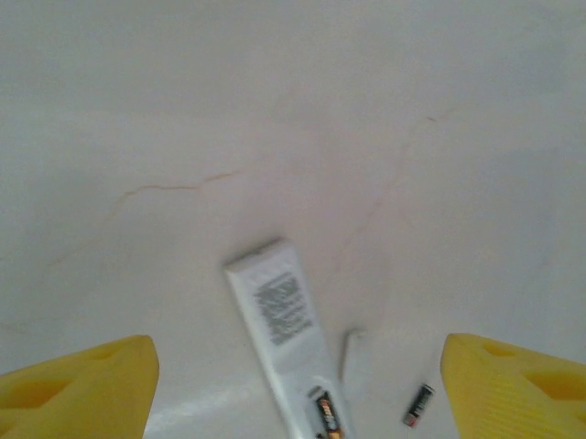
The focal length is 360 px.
Along the viewing direction, how far away is the loose battery at pixel (x=418, y=405) (centimeters)? -> roughly 33.7 cm
The point at (x=4, y=95) closer than the remote control at pixel (x=275, y=320)? -> yes
Is it more than 40 cm from the camera to the point at (x=146, y=107)? -> no
Depth estimate for the point at (x=358, y=299), please. Give it in centimeters. -> roughly 29.4 cm
What depth does the camera see the point at (x=70, y=367) at (centimeters)? -> roughly 7.4 cm
How do the point at (x=382, y=324) and the point at (x=288, y=212) compare, which is closer to the camera? -> the point at (x=288, y=212)
Say how far the remote control at pixel (x=275, y=320) is from the loose battery at pixel (x=418, y=405). Give it in centimeters. -> roughly 19.9 cm
